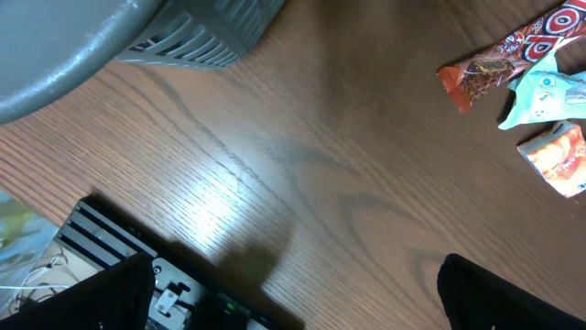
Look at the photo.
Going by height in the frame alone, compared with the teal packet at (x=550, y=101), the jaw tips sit lower.
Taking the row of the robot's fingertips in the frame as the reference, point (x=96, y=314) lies below it.
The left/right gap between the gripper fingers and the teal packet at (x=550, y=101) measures 0.246 meters right.
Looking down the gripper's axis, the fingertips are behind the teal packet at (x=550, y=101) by 0.212 meters.
